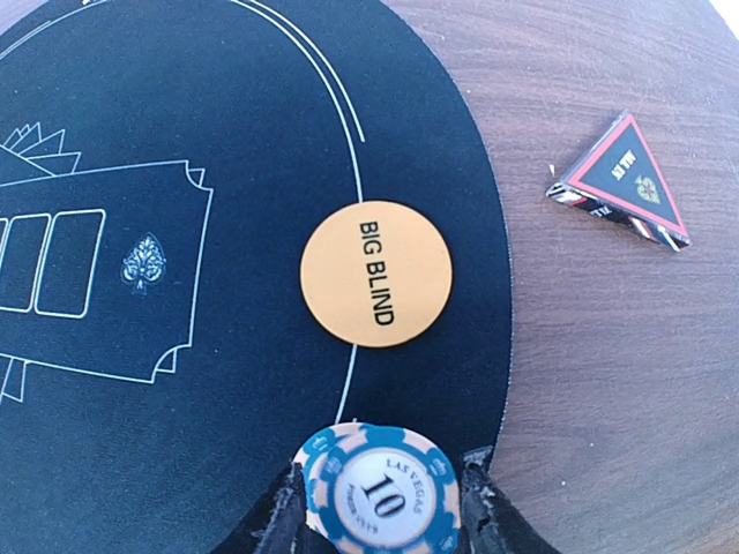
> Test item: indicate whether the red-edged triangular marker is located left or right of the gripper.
right
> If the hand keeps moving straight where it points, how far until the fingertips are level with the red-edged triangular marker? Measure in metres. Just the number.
0.072
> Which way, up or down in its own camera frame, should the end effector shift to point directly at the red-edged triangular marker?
up
